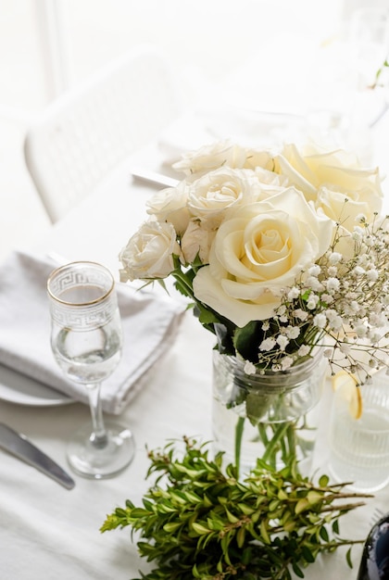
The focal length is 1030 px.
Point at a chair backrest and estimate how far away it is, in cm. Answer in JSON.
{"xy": [100, 128], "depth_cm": 157.9}
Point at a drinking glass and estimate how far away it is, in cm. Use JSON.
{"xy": [90, 359], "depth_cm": 89.7}
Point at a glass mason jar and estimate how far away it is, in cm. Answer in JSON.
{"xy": [266, 412], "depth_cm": 83.9}
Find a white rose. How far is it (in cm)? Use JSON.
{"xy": [262, 256], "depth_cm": 71.2}
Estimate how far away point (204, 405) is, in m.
1.006
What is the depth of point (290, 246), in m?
0.712
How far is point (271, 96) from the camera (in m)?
1.548
